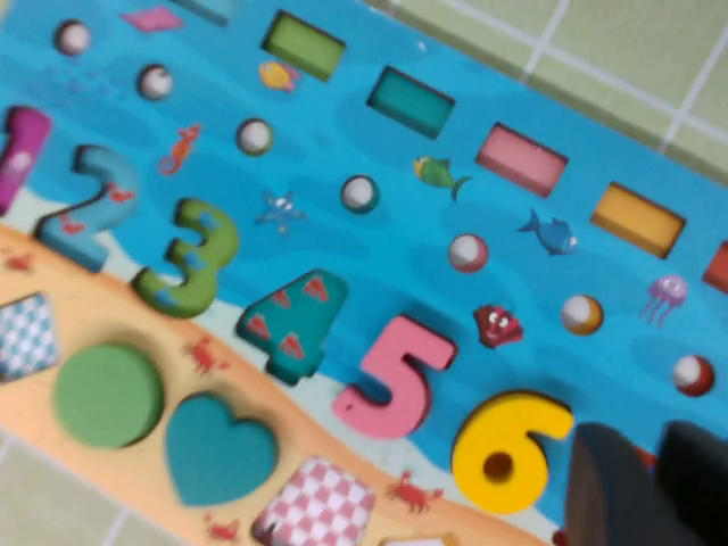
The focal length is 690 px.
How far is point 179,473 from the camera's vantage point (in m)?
0.235

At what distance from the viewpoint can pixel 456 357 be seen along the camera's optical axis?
0.228m

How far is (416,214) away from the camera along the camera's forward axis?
0.760 feet

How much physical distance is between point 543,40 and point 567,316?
92mm

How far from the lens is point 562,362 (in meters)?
0.225

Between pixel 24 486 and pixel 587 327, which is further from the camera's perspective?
pixel 24 486

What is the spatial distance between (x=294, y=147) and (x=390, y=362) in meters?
0.081

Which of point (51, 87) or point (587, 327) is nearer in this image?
point (587, 327)

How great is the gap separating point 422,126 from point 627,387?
108 millimetres

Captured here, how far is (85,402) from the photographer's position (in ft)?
0.783

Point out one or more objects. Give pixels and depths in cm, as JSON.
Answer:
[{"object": "blue board", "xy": [342, 126], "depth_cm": 23.5}]

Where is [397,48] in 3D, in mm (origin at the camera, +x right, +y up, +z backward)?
(14, 79, -233)

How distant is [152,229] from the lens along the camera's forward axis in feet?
0.791

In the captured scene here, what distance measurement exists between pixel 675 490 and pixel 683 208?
0.141m

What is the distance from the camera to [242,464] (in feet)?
0.763

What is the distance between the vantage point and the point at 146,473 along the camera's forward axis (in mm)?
241

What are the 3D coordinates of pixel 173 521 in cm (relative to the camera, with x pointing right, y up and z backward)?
(-6.3, -8.3, -24.0)
